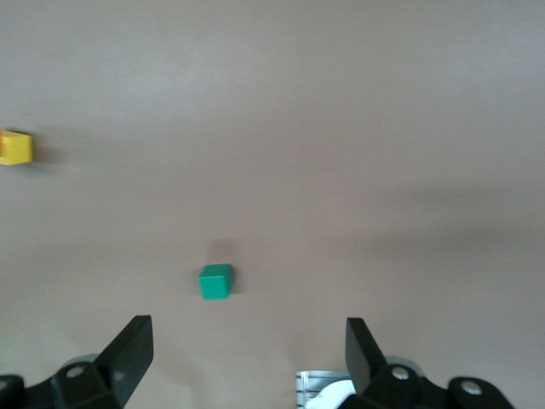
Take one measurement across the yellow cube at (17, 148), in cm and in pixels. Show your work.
Physical span ~ 6.1 cm
Edges: (17, 131), (17, 164)
Span in pixels = 164 - 131 = 33 px
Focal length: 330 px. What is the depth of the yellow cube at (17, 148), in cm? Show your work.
Depth = focal length * physical span / span in pixels = 330 * 6.1 / 33 = 61.0 cm
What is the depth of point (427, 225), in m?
0.59
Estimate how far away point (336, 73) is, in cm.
53.4
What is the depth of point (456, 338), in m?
0.66
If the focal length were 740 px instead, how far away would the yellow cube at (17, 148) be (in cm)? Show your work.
Depth = focal length * physical span / span in pixels = 740 * 6.1 / 33 = 136.8 cm
